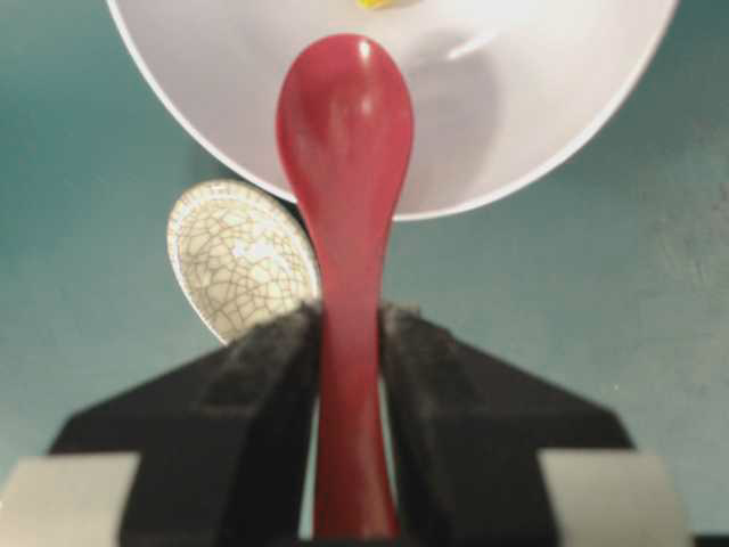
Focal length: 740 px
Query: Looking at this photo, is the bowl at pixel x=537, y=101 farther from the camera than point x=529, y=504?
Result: Yes.
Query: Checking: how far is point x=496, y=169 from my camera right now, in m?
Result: About 0.194 metres.
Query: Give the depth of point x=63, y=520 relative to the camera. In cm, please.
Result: About 7.0 centimetres.
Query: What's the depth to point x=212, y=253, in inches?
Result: About 11.3 inches.
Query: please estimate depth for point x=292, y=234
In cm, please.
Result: About 27.2 centimetres.
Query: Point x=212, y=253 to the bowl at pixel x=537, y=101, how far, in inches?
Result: About 5.6 inches.
